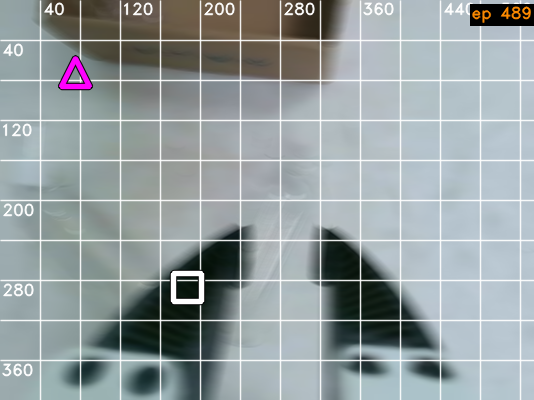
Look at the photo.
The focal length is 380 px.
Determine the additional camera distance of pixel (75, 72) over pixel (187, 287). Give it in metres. 0.148 m
